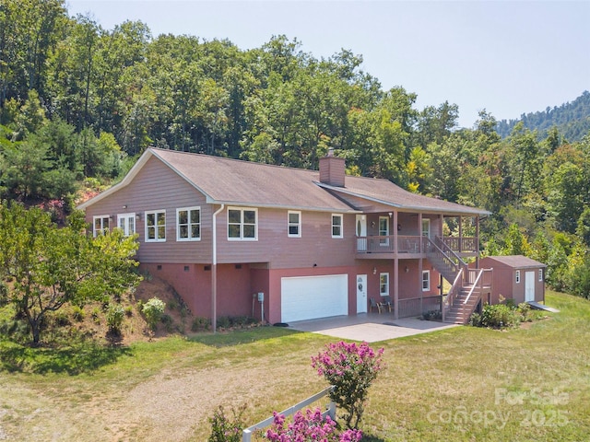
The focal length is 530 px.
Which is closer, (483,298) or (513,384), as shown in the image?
(513,384)

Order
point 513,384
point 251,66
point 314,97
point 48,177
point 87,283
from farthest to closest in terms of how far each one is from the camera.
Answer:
point 251,66
point 314,97
point 48,177
point 87,283
point 513,384

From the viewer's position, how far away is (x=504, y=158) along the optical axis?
62594 mm

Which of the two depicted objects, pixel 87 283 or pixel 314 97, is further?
pixel 314 97

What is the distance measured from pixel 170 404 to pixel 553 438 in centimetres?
725

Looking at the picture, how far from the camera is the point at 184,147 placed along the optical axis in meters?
53.8

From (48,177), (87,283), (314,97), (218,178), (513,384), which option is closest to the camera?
(513,384)

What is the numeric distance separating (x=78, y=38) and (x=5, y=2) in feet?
26.6

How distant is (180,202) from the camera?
21.4 metres

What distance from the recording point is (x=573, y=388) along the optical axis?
39.7 ft

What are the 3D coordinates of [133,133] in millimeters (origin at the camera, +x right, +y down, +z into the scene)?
(-15279, -8314, 50250)

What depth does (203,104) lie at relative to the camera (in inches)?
2072

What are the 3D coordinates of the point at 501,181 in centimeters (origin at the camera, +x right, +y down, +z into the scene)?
(2376, -450, 6109)

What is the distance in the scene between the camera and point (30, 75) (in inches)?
1874

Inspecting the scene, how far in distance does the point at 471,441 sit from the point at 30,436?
760 cm

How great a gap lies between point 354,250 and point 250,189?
650cm

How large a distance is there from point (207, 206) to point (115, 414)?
10.6m

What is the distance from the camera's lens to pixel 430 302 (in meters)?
28.4

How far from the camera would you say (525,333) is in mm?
20500

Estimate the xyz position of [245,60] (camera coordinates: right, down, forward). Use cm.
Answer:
(-618, -2014, 6662)

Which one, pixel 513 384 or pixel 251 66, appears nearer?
pixel 513 384

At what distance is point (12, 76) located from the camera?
152ft

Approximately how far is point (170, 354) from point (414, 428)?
28.2ft
